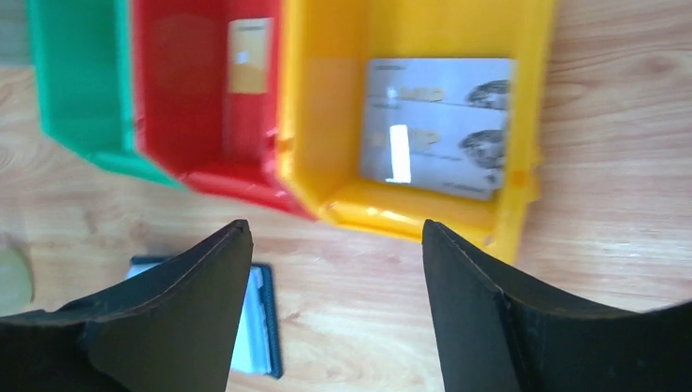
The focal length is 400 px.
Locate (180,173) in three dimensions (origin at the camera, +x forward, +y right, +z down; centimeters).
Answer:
(29.4, -12.3, -1.7)

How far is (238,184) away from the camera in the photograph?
0.904 feet

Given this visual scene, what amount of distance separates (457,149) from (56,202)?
1.582 feet

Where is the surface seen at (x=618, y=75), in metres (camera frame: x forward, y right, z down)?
(0.204, 0.138, -0.061)

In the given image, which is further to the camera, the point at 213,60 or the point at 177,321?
the point at 213,60

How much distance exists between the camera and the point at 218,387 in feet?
0.37

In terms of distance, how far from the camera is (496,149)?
0.757 feet

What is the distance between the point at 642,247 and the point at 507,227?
9.4cm

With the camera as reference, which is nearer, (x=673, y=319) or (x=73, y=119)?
(x=673, y=319)

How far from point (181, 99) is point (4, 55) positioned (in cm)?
14.7

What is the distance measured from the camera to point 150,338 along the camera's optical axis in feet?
0.23

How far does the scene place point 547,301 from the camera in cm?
7.5

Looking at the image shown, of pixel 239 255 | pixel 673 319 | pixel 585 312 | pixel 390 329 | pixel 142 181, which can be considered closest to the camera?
pixel 673 319

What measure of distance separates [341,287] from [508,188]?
6.81 inches

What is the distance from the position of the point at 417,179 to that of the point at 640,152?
0.383 ft

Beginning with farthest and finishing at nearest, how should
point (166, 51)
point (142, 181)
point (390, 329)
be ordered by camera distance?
point (142, 181)
point (390, 329)
point (166, 51)

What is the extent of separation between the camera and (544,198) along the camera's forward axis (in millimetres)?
231

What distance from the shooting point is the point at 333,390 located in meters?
0.33

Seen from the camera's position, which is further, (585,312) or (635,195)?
(635,195)

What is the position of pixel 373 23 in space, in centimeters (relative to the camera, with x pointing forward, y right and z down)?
(25.0, 1.7, -10.9)

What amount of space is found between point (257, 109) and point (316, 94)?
0.10 m

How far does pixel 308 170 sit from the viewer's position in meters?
0.23

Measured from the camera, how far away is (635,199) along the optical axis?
0.21 metres
